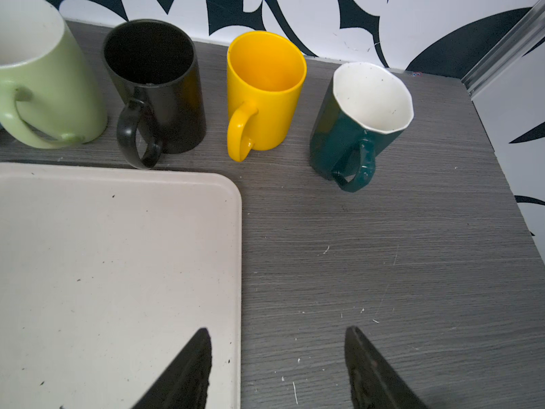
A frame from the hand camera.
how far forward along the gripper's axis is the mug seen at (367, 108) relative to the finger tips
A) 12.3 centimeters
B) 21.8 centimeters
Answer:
B
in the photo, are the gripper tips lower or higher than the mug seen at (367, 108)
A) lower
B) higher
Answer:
A
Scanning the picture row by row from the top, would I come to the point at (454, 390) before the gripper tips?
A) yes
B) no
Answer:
B
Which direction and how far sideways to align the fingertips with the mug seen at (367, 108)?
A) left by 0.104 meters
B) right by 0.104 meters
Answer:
B
